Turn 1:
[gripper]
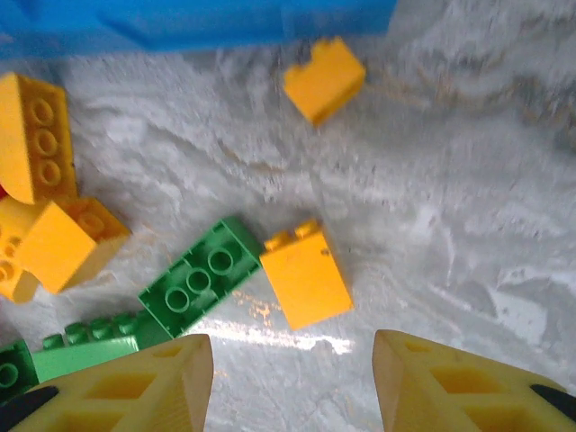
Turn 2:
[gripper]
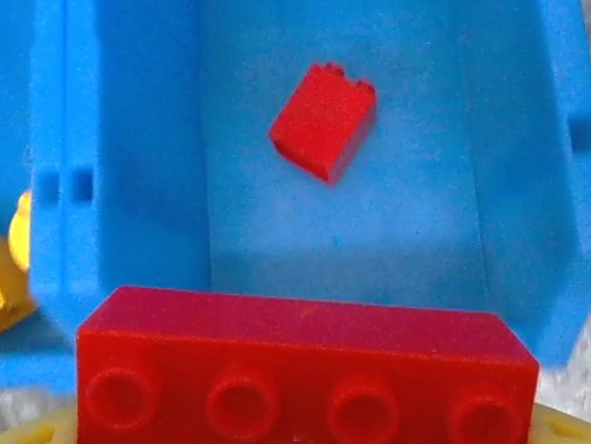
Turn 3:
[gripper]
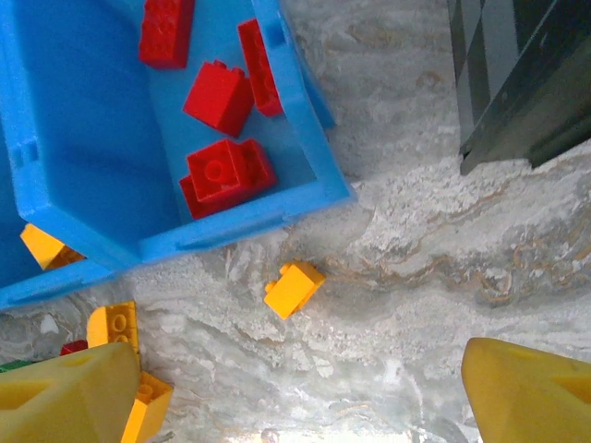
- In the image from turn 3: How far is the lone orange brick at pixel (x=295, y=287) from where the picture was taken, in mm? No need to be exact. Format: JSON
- {"answer_mm": 226}
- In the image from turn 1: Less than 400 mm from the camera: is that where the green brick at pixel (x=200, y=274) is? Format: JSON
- {"answer": true}
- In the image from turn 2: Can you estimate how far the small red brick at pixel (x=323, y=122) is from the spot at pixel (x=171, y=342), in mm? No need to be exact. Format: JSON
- {"answer_mm": 181}
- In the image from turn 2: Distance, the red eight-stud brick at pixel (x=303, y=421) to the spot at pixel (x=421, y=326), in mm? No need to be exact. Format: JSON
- {"answer_mm": 21}
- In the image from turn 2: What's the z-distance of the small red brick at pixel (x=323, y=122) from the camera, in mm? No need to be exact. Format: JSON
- {"answer_mm": 241}
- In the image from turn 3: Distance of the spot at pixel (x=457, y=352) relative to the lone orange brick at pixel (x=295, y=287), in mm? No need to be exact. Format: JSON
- {"answer_mm": 110}
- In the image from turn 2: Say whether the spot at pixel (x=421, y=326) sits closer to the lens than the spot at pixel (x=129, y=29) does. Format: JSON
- {"answer": true}
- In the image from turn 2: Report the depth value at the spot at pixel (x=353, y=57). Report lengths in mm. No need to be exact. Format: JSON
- {"answer_mm": 277}
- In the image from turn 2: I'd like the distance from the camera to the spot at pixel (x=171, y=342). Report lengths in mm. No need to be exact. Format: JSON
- {"answer_mm": 72}
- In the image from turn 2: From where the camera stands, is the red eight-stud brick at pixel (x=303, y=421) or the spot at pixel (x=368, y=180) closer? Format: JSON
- {"answer": "red eight-stud brick at pixel (x=303, y=421)"}
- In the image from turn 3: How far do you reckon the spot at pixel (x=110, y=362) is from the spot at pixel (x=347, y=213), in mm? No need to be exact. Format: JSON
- {"answer_mm": 189}
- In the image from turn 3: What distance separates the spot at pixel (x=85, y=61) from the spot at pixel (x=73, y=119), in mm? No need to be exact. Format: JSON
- {"answer_mm": 52}
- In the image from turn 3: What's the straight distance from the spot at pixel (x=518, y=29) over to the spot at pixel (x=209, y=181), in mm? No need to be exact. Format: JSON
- {"answer_mm": 183}
